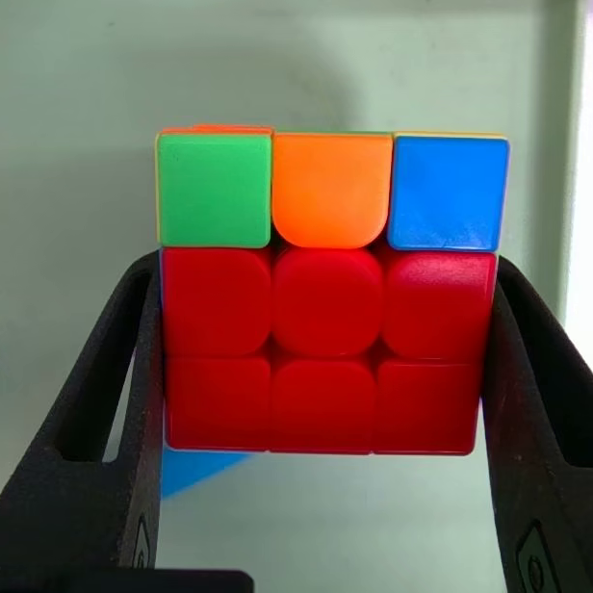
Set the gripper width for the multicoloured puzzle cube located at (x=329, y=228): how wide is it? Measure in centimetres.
5.9 cm

